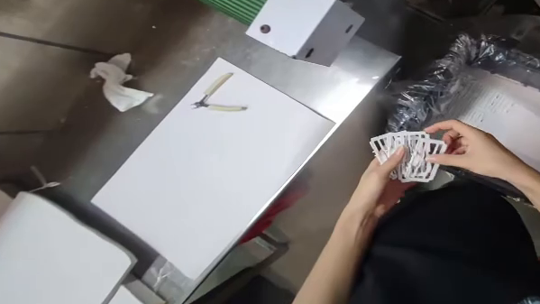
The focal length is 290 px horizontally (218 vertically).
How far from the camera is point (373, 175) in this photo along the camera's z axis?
1.304 feet

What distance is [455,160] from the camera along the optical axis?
0.330 metres

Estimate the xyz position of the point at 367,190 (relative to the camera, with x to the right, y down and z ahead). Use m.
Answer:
(0.124, 0.075, 0.401)

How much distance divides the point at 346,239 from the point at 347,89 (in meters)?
0.324

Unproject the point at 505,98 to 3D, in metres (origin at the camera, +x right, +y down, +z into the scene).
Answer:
(0.564, -0.163, 0.564)

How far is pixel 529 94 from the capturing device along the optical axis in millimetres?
534

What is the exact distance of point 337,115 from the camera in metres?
0.547

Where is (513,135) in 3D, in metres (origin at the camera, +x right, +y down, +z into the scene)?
(0.598, -0.033, 0.587)

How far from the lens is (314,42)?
32.8 centimetres

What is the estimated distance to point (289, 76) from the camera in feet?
1.892

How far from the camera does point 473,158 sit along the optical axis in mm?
314

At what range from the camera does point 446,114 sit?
0.665 metres

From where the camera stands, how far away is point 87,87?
88.0 centimetres
